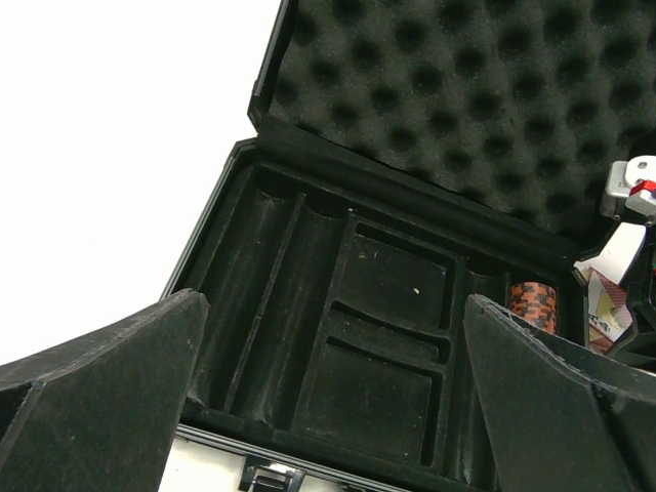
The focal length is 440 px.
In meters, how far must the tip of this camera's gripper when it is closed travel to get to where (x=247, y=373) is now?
0.17

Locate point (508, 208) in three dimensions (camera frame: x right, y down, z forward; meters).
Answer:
(0.158, -0.033, 0.380)

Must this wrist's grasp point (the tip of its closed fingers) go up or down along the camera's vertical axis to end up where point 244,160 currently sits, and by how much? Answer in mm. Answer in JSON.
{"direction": "up", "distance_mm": 84}

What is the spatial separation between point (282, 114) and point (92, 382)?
0.30 meters

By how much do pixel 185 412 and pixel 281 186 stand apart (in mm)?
184

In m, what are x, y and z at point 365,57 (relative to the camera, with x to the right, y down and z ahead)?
(0.029, -0.142, 0.334)

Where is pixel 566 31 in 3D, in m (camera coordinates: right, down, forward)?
(0.176, -0.159, 0.319)

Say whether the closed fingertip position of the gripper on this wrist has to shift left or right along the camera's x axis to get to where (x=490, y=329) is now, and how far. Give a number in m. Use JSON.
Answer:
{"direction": "right", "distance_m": 0.042}

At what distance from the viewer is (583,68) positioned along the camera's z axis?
33.0 centimetres

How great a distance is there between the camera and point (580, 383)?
72 millimetres

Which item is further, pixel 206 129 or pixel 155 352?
pixel 206 129

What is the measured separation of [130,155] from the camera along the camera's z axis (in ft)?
1.21

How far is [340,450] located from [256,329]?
96mm

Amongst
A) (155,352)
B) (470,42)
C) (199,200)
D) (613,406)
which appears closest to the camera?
(613,406)

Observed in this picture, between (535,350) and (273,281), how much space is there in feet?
0.82

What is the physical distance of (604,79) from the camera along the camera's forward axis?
0.33m

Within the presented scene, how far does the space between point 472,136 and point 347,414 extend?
0.24 m

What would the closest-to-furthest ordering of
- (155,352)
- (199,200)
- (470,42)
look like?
(155,352) → (470,42) → (199,200)

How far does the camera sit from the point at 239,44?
1.488ft

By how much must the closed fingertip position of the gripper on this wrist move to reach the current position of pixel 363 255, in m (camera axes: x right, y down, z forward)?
(0.029, -0.010, 0.227)

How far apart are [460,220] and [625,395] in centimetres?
31.7

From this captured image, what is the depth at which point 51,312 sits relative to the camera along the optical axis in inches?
11.89

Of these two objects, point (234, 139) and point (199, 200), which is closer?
point (199, 200)

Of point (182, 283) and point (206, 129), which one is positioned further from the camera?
point (206, 129)

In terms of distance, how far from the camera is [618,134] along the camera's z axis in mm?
350

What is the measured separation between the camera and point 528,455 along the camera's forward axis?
0.301 feet

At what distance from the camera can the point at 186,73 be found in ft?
1.38
